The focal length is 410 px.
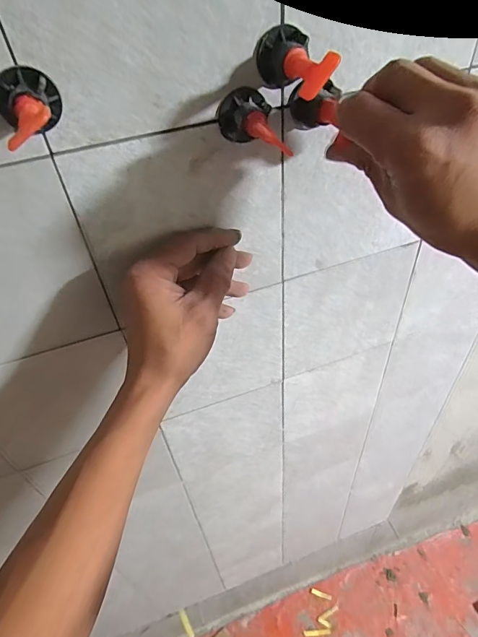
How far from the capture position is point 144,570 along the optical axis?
76.1 centimetres

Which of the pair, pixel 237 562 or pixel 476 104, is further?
pixel 237 562

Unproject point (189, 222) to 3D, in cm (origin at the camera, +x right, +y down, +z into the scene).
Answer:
(-3.7, -7.1, 30.3)

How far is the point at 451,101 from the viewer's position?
181 millimetres

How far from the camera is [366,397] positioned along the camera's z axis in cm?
59.0

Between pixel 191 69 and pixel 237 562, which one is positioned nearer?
pixel 191 69

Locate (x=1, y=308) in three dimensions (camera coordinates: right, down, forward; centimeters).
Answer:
(-17.0, -0.7, 29.3)

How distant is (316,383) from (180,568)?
0.56 m

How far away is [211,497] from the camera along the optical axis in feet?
2.09

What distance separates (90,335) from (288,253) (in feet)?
0.60

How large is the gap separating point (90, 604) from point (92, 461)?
0.10 meters

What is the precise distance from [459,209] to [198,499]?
561 millimetres

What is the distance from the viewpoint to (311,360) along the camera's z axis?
484 mm

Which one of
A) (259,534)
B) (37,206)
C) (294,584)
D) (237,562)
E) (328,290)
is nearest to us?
(37,206)

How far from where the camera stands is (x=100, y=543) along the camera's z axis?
0.27 metres

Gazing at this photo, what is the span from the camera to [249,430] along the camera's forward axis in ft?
1.76

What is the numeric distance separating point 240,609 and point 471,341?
1.13m

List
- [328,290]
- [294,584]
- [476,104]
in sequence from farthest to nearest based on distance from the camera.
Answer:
[294,584] > [328,290] > [476,104]

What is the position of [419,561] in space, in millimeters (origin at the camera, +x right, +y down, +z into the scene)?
(584, 788, 1332)

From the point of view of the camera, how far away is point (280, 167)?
302 mm

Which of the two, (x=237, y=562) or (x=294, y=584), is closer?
(x=237, y=562)

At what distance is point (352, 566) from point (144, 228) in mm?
1438

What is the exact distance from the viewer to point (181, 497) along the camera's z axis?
0.59 meters
